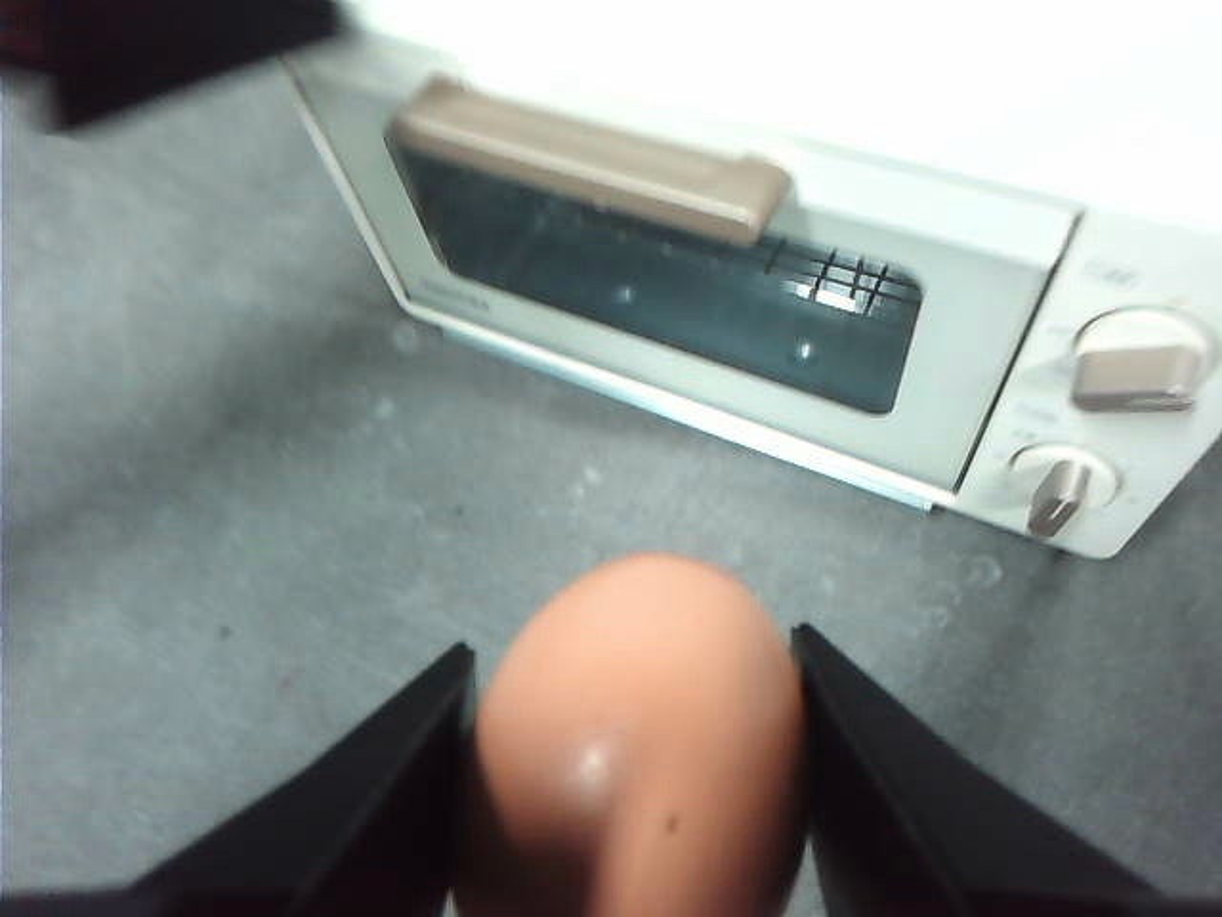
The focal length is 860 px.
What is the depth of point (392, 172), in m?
0.370
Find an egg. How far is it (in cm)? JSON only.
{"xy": [634, 791], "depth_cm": 8.7}
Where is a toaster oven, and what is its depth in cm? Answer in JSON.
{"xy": [905, 256], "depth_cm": 27.3}
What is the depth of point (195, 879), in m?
0.068
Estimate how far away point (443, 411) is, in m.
0.460
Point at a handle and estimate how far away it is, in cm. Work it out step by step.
Location: (722, 199)
Opposite edges: (578, 199), (597, 125)
Size in the image = sqrt((597 - 578)^2 + (199 - 125)^2) = 76 px
True size ≈ 2.4 cm
Distance from the camera = focal length * true size / size in the image = 860 * 2.4 / 76 = 27.2 cm
